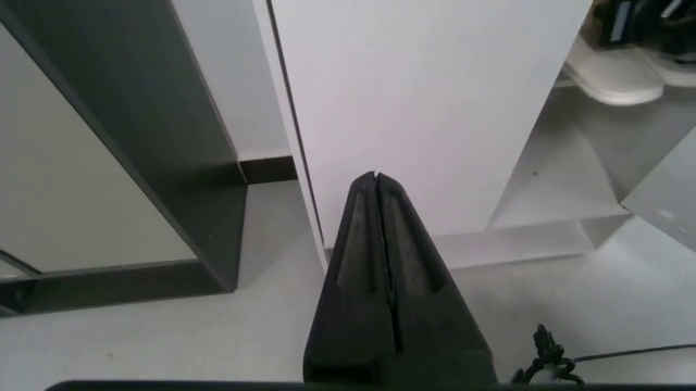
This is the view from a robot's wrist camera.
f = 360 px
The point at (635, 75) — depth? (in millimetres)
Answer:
about 398 millimetres
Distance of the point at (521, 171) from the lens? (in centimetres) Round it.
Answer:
about 64 centimetres
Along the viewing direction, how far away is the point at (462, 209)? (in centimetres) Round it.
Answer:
about 52 centimetres
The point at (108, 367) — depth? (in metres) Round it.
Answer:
about 0.62 metres
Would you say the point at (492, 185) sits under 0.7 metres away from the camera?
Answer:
yes
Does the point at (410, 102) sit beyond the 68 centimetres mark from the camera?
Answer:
no
